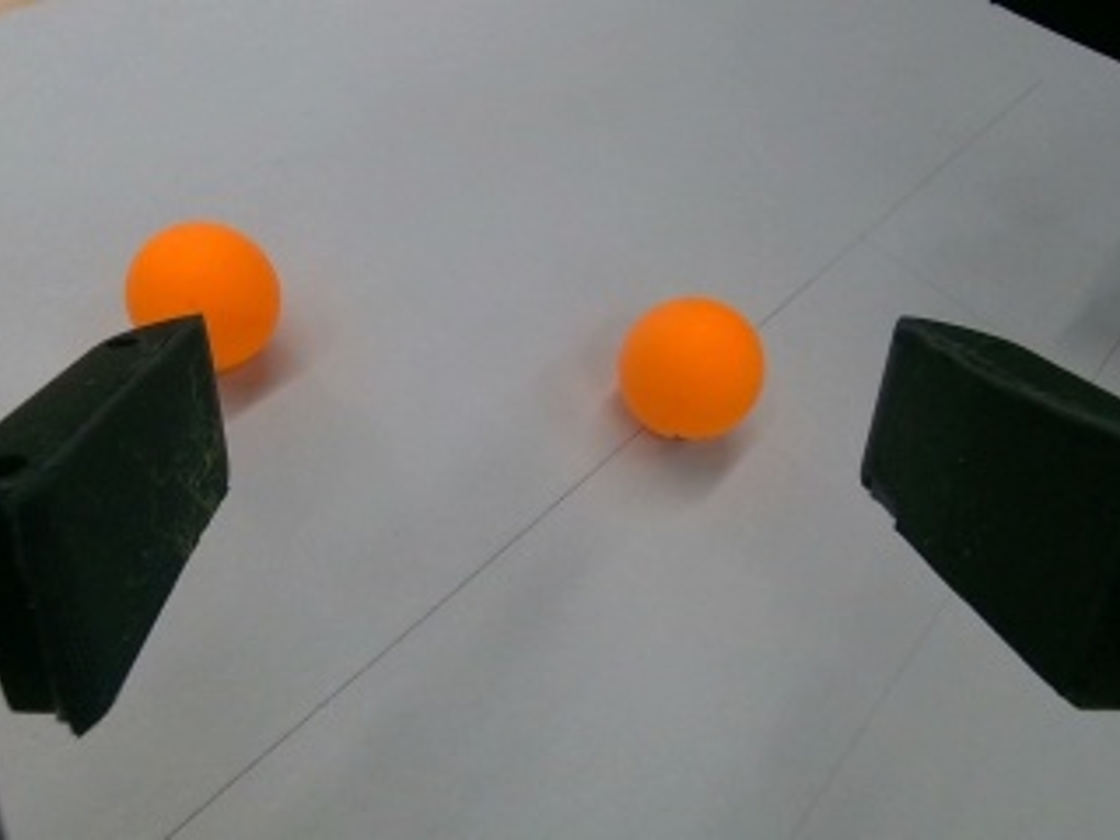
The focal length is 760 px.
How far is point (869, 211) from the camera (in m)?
0.302
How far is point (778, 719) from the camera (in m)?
0.182
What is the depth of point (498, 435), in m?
0.218
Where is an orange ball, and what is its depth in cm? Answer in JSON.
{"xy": [694, 351], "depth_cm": 19.8}
